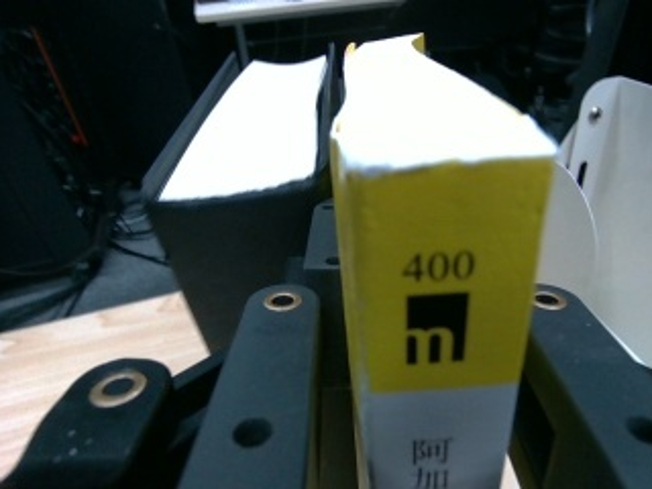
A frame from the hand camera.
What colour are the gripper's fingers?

The gripper's fingers are black.

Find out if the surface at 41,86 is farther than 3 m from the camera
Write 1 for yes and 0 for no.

0

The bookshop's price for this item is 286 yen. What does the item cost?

The item costs 286 yen.

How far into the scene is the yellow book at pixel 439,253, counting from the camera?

0.045 m

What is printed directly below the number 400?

A black square logo with an m

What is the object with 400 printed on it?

It is a thick book seen from its spine.

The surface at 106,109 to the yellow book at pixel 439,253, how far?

1.926 m

